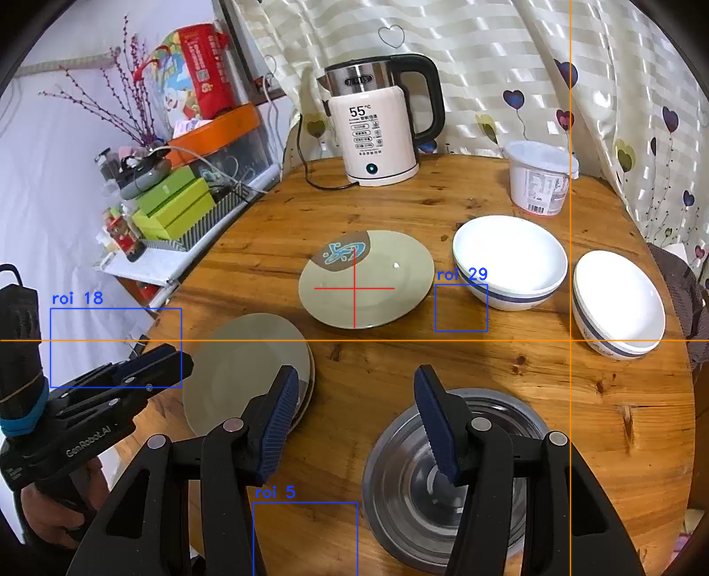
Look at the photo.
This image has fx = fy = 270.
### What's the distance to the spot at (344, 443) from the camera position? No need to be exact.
20 centimeters

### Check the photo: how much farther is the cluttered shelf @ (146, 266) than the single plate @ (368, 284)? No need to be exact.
23 centimeters

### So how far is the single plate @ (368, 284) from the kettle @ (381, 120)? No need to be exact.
29 centimeters

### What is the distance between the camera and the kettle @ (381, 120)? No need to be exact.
37 centimeters

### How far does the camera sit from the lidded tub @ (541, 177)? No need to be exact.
27 centimeters

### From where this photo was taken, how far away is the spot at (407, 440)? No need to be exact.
16 centimeters

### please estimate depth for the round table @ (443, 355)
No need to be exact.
23 centimeters

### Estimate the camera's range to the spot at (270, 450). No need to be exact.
7 centimeters

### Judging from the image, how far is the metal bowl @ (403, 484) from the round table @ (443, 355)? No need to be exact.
12 centimeters

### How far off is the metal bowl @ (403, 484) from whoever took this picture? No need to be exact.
15 centimeters

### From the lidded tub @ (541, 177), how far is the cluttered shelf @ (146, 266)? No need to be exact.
81 centimeters

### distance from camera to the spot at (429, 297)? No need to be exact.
28 centimeters

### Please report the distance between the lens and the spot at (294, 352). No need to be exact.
25 centimeters

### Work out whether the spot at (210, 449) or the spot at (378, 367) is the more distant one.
the spot at (378, 367)

